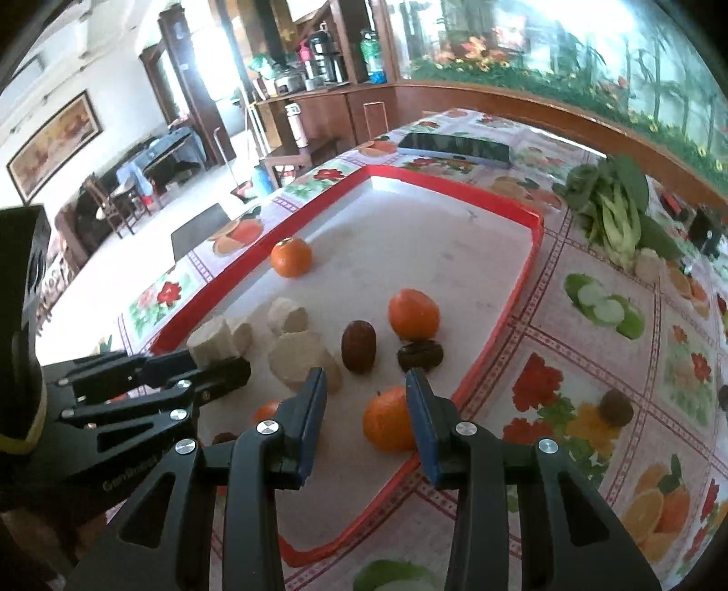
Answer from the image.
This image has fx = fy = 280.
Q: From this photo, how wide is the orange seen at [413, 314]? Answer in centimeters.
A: 3.1 centimeters.
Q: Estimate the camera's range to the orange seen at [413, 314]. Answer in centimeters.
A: 15.9 centimeters.
